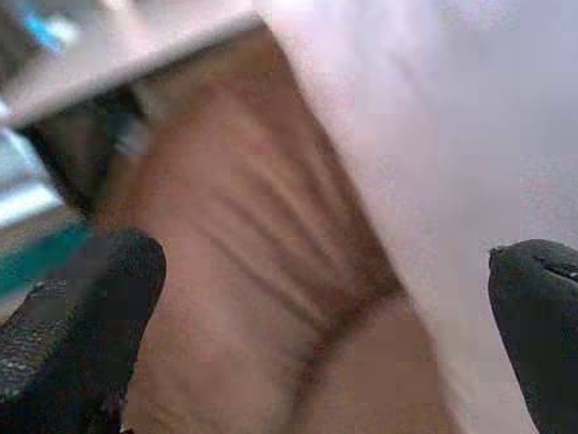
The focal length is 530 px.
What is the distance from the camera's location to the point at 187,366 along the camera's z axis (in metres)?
0.504

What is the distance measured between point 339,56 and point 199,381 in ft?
1.179

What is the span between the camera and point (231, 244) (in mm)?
571

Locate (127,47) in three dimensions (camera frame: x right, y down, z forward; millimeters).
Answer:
(-271, -285, 873)

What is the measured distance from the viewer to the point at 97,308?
0.236ft

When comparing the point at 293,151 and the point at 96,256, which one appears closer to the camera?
the point at 96,256

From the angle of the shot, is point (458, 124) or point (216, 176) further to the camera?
point (216, 176)

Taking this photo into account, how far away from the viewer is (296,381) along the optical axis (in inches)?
24.23

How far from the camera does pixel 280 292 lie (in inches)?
23.79

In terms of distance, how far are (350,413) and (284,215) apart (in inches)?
9.25

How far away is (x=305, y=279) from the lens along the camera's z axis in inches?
24.75

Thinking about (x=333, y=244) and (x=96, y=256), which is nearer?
(x=96, y=256)

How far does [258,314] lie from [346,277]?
0.450ft

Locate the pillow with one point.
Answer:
[505,101]

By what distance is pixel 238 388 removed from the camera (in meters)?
0.537

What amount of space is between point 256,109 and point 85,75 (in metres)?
0.369

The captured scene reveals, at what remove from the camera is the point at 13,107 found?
0.832 metres

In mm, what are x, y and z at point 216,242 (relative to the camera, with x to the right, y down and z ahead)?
(-77, 27, 559)
